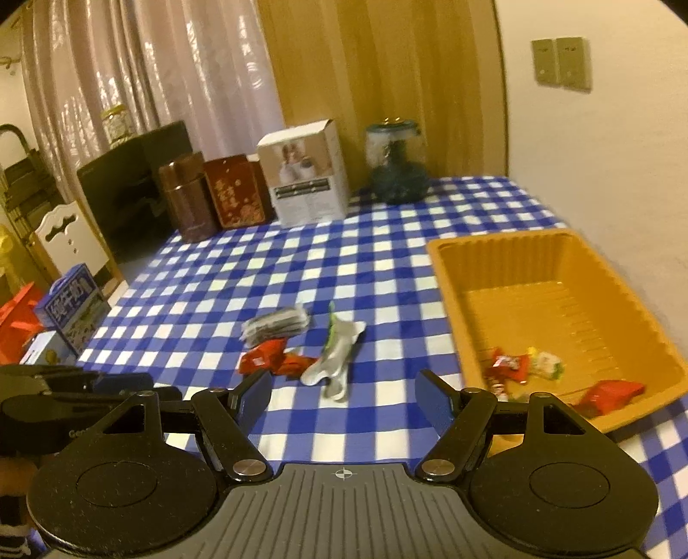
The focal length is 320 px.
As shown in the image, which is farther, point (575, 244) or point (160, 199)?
point (160, 199)

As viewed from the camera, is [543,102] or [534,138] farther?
[534,138]

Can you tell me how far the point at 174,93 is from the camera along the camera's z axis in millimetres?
1234

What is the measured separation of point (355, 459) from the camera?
249mm

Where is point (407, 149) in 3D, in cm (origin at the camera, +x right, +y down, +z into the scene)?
(12.5, -28.6, 56.4)

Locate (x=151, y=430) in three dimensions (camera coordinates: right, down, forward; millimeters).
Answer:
(-46, 32, 62)

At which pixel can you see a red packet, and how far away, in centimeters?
(610, 394), 18.6 centimeters

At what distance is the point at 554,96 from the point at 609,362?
0.46 meters

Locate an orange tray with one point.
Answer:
(447, 275)

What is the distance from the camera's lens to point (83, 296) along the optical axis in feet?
2.54

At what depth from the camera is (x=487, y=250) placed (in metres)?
0.36

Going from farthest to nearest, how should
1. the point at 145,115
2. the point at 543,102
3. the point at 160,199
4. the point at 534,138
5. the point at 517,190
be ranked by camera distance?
the point at 145,115, the point at 160,199, the point at 517,190, the point at 534,138, the point at 543,102

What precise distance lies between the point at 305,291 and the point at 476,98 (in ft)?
1.90

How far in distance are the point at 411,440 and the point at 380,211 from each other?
1.530 ft

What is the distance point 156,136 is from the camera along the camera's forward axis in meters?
0.77

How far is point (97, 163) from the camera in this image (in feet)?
2.35

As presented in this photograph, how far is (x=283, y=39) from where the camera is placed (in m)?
0.51

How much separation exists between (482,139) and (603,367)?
1.953 feet

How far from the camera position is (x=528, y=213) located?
521 millimetres
